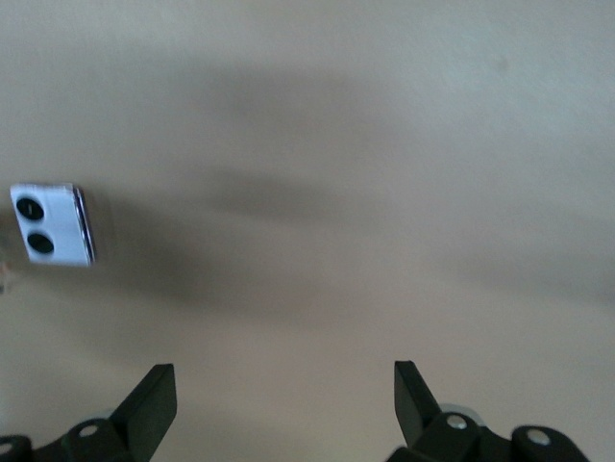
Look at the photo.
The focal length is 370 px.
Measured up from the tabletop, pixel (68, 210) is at 17 mm.
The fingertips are 209 mm off the tabletop.
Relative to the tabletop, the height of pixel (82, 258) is 16 mm.
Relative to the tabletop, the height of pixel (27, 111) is 0 mm.
